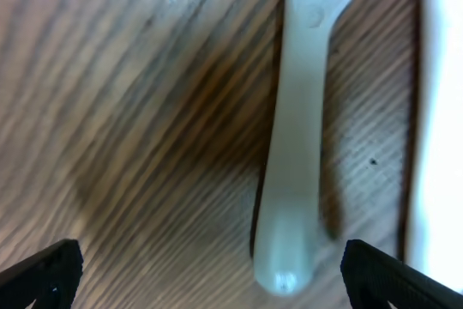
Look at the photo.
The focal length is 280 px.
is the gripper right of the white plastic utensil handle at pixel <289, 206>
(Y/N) N.
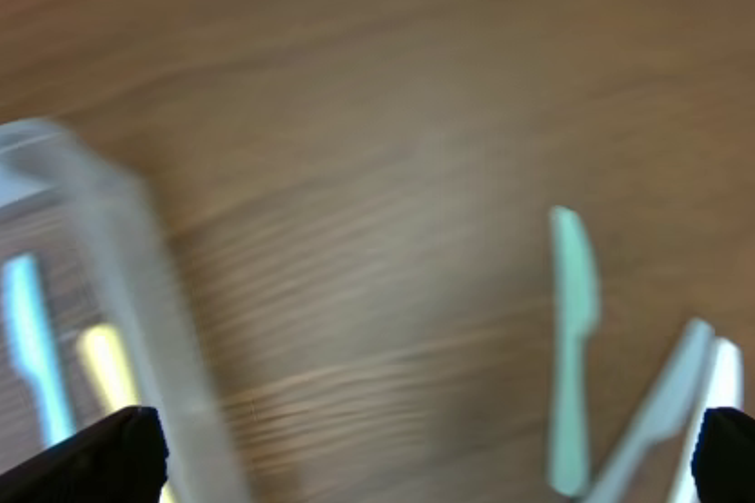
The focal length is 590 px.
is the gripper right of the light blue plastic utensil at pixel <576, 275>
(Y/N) N.
